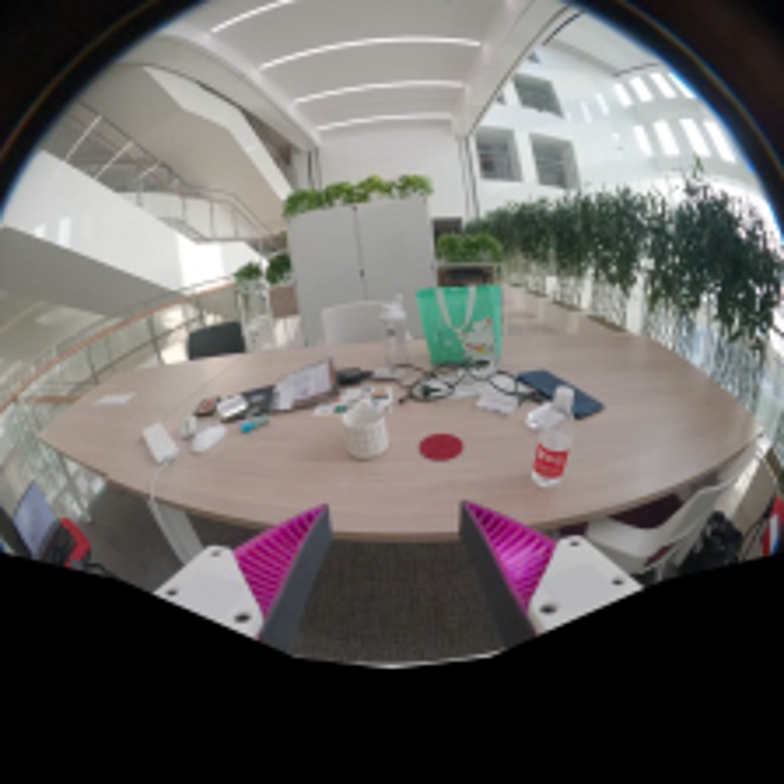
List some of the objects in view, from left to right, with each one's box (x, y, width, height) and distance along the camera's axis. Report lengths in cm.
- white power adapter: [144, 424, 34, 42], 63.8 cm
- black chair: [186, 322, 59, 38], 180.4 cm
- white computer mouse: [192, 424, 36, 28], 71.6 cm
- green potted plant: [234, 262, 36, 67], 336.4 cm
- green potted plant: [266, 252, 24, 35], 335.3 cm
- green potted plant: [284, 189, 42, 31], 284.6 cm
- white chair: [322, 301, 63, 42], 143.3 cm
- green potted plant: [322, 182, 42, 24], 282.3 cm
- white woven basket: [343, 402, 45, 56], 58.9 cm
- green potted plant: [354, 175, 38, 28], 278.5 cm
- clear plastic bottle: [382, 294, 28, 77], 95.0 cm
- green potted plant: [392, 175, 42, 25], 279.0 cm
- black cable: [396, 364, 146, 38], 84.7 cm
- green tote bag: [416, 287, 88, 77], 94.5 cm
- red round coaster: [420, 434, 42, 28], 63.4 cm
- dark blue notebook: [518, 371, 88, 49], 81.5 cm
- clear plastic bottle: [532, 385, 42, 101], 43.7 cm

